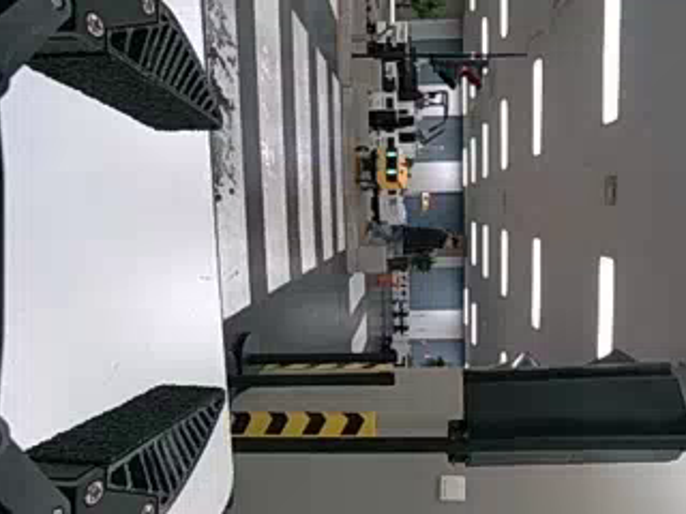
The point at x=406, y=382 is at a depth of 2.70 m.
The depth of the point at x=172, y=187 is 0.54 m.
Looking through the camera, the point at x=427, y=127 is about 10.09 m away.
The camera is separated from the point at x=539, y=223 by 6.03 m.
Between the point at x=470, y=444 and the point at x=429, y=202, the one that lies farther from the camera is the point at x=429, y=202.
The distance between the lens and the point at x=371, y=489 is 2.28 m.
